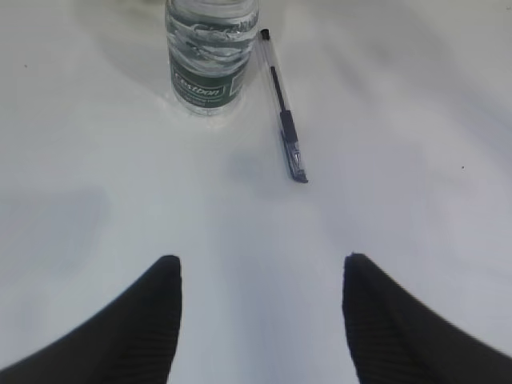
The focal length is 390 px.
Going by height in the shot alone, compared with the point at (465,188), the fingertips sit lower.
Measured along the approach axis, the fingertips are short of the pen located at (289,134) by 24 centimeters.
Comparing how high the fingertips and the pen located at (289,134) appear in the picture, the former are lower.
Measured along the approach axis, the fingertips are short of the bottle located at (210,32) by 15 centimeters.
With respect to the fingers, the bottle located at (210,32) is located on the left.
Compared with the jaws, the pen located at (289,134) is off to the right.
